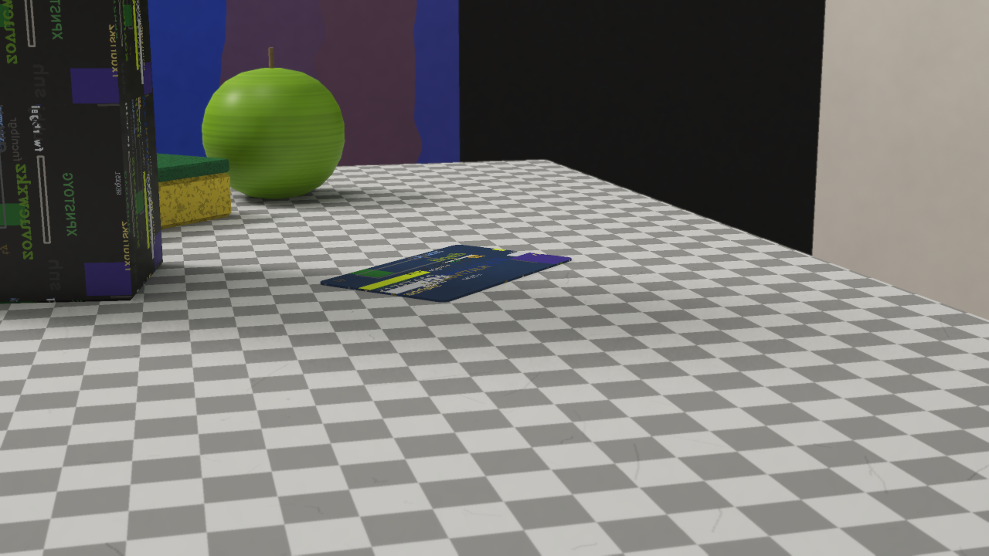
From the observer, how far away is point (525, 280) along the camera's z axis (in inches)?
16.80

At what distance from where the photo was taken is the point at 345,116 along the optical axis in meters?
1.055

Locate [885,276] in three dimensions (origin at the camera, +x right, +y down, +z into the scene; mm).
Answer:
(251, -1, 787)

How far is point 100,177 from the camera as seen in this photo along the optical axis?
0.387m

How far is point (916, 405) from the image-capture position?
0.288 m

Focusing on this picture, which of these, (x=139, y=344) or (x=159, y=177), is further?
(x=159, y=177)

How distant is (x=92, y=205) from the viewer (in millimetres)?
389

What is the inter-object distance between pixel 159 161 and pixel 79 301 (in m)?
0.171

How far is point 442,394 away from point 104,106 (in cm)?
16.1

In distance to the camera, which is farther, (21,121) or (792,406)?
(21,121)

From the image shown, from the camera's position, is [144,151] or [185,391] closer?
[185,391]

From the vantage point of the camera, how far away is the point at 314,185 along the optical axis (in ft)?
2.017

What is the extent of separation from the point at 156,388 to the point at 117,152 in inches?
4.44

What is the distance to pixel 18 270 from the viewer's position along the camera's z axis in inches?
15.37

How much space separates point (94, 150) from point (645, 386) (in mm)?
195

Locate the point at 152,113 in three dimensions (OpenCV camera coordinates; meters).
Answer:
(-0.123, -0.059, 0.442)

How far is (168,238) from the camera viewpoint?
20.13 inches
